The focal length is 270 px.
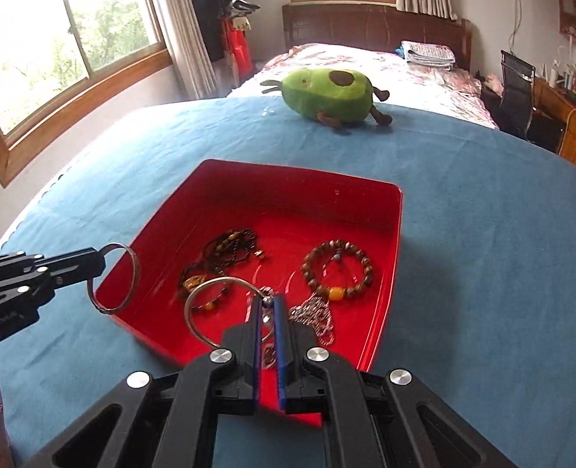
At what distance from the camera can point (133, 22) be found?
3.979 ft

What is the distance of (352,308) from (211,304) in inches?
5.60

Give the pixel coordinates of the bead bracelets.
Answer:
[337,271]

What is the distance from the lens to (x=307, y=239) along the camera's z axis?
31.1 cm

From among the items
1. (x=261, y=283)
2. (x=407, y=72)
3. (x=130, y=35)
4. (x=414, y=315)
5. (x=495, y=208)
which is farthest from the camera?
(x=407, y=72)

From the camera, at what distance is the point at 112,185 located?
1.498 ft

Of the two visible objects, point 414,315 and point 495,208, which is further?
point 495,208

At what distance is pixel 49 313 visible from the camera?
266 millimetres

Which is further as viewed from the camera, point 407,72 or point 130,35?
point 407,72

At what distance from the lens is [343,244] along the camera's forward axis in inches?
11.37

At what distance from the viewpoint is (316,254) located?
0.941 ft

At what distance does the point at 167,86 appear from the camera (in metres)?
1.621

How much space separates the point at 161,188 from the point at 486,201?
0.520m

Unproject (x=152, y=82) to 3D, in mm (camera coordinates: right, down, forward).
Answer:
(-931, -1082, 1494)

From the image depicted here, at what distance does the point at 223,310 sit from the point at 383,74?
1955mm

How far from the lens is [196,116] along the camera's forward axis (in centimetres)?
62.0

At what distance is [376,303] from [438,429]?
0.665ft

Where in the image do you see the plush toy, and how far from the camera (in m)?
(328, 97), 0.438 m

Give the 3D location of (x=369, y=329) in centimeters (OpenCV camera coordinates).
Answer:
(7.7, 8.8, 23.0)
